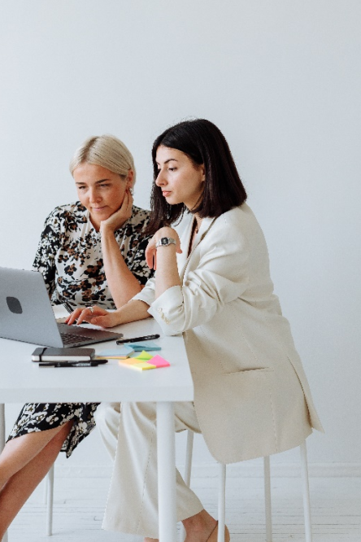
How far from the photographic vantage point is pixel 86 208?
2719 millimetres

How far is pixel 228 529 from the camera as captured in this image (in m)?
2.78

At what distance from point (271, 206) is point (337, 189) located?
243 millimetres

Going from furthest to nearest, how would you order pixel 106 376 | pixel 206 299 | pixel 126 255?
pixel 126 255 → pixel 206 299 → pixel 106 376

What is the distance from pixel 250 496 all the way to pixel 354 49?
1619 millimetres

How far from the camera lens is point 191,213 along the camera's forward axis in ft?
8.06

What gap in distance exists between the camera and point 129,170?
266cm

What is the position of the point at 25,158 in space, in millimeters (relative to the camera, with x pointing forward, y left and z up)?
(3008, 557, 405)

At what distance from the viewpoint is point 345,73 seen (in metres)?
2.96

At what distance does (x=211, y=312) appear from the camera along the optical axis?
7.15 ft

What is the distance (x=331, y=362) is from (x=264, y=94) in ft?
3.28

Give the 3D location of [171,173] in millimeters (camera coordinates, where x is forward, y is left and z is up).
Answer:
(2365, 26, 273)

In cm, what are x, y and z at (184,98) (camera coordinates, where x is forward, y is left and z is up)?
(297, -1, 61)

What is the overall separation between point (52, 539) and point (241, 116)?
5.10 feet

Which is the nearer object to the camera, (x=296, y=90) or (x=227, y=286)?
(x=227, y=286)

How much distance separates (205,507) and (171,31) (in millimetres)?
1655

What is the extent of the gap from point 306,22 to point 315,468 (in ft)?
5.30

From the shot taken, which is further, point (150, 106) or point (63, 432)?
point (150, 106)

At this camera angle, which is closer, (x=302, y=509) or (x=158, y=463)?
(x=158, y=463)

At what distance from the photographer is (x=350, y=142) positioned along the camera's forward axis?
2.99 meters

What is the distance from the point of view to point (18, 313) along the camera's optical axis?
6.67 ft

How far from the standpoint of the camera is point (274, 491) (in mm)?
3089

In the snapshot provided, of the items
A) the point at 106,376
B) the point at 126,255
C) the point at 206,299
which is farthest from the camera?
the point at 126,255
